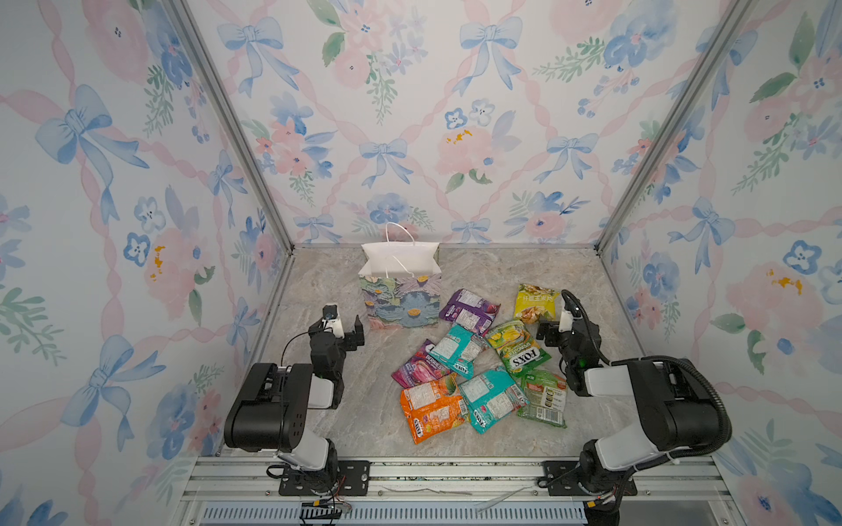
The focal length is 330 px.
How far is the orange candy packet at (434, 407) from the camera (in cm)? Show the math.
Physical span ~ 12.5 cm
Edges: (425, 383), (443, 431)
Apparent span = sqrt((443 - 425)**2 + (431 - 383)**2) = 51 px
Distance from the camera = focal length * physical span / apparent span = 330 * 12.5 / 51 = 80.9 cm
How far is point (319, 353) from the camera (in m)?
0.697
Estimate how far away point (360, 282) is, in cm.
81.9
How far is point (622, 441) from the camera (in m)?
0.584
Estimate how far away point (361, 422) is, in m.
0.837
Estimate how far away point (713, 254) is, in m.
0.777
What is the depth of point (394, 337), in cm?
99.2
